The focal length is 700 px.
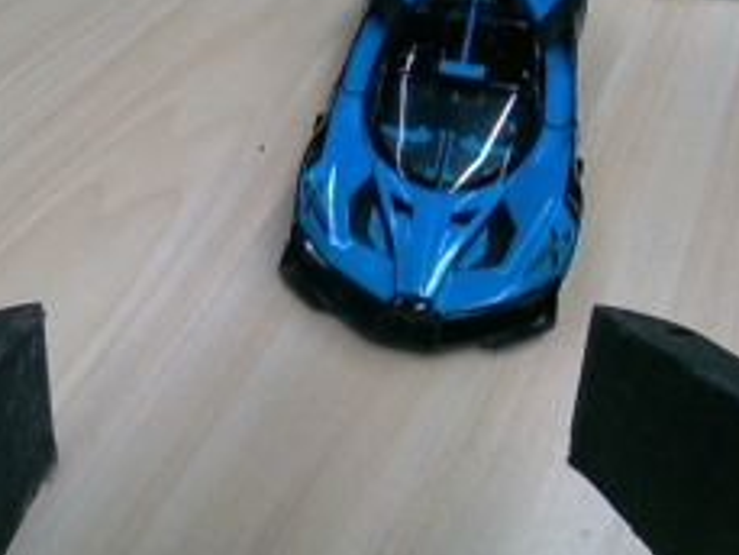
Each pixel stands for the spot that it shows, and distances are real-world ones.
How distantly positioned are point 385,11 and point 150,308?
11.1cm

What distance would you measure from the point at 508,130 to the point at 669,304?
0.059m

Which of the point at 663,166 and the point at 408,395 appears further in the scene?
the point at 663,166

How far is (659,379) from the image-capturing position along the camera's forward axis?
0.087 m

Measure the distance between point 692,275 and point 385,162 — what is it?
8.5 cm

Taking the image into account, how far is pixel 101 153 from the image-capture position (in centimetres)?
20.0

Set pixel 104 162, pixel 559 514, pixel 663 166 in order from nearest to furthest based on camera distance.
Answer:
pixel 559 514 → pixel 104 162 → pixel 663 166

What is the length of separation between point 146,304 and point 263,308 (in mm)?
29

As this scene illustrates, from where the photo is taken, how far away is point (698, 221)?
0.681 ft

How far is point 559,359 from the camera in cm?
17.3

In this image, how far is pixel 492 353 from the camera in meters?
0.172

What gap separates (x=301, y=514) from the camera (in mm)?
142

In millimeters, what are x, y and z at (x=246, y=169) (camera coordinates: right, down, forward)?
(-36, -31, 202)

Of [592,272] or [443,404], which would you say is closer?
[443,404]

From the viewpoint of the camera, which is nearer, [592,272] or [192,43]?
[592,272]

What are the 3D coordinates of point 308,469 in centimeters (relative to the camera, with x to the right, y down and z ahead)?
(-1.3, 4.1, 14.8)

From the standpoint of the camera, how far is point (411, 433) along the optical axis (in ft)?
0.512

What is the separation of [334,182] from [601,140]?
0.095 m

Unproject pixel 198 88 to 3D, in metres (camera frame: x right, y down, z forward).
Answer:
(-0.056, -0.061, 0.223)

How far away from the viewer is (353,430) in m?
0.155

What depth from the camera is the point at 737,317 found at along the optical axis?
187 millimetres

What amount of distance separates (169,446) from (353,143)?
86 mm

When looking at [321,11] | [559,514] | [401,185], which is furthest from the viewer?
[321,11]
